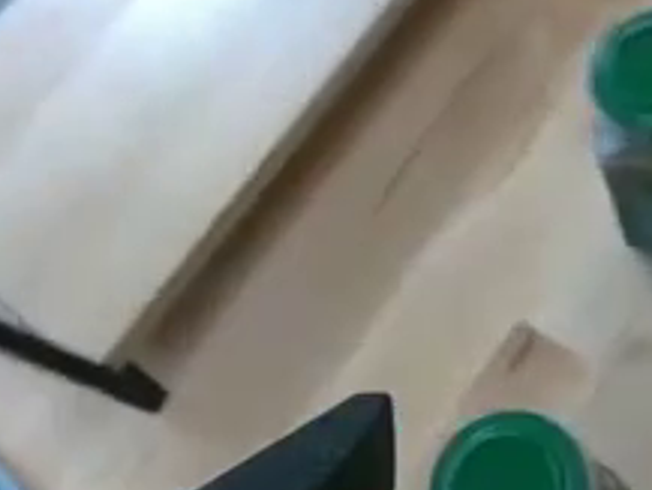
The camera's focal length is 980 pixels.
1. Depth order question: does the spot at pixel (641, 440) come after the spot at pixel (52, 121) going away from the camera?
No.
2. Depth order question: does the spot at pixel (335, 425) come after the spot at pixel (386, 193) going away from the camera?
No.
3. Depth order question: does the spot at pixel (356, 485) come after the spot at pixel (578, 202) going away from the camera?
No.
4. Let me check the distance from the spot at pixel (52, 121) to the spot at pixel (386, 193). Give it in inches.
6 inches.
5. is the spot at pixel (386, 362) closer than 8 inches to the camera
No.
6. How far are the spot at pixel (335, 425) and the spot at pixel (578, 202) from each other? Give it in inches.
13 inches.
